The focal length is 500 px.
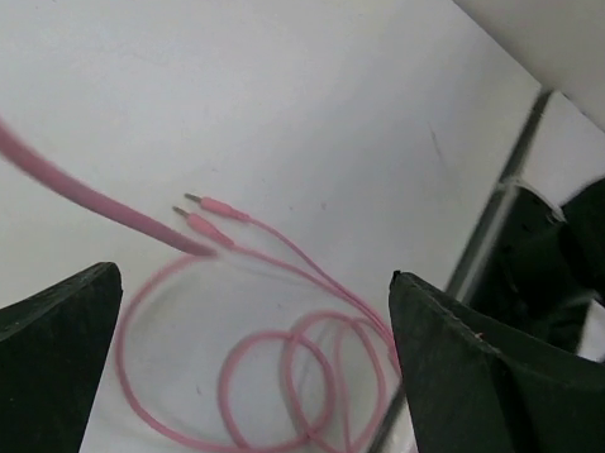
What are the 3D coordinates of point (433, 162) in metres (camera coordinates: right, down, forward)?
(0.120, -0.059, 0.466)

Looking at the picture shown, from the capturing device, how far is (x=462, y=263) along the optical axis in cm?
42.9

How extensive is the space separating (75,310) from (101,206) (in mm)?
203

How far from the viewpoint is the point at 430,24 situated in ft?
1.85

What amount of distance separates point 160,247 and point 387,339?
17.3 cm

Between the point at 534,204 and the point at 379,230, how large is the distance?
18.9 cm

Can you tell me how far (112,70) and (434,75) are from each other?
32.9 cm

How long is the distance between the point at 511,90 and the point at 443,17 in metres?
0.12

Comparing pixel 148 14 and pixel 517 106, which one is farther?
pixel 517 106

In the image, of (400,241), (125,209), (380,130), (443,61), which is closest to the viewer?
(125,209)

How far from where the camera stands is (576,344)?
0.45m

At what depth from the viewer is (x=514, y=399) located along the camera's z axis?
0.249ft

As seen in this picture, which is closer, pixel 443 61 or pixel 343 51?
pixel 343 51

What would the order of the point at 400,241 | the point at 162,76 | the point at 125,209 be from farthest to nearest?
1. the point at 400,241
2. the point at 162,76
3. the point at 125,209

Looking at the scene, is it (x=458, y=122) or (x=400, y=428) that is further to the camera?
(x=458, y=122)

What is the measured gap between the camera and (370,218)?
0.40m

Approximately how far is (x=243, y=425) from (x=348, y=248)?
0.15m

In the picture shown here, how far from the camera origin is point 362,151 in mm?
429

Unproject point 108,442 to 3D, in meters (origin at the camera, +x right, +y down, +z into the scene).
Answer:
(-0.101, 0.113, 0.252)

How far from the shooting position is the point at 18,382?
9.0 cm

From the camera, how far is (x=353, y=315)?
35.5 centimetres

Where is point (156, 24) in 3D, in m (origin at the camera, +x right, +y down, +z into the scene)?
(-0.115, -0.159, 0.384)

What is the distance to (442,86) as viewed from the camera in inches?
20.60
